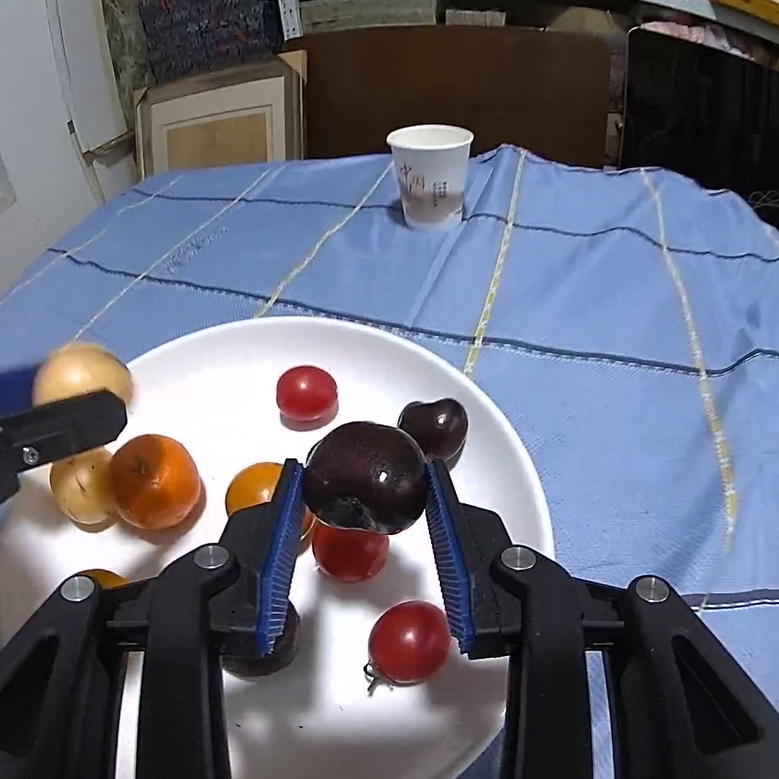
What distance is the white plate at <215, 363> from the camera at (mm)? About 253 millimetres.
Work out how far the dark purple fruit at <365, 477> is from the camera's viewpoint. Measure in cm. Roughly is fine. About 11 centimetres.
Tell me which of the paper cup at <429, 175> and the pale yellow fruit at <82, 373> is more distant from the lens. The paper cup.
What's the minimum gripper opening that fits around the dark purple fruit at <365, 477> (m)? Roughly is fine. About 0.03 metres.
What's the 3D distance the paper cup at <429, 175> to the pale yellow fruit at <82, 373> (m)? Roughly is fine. About 0.31 metres.
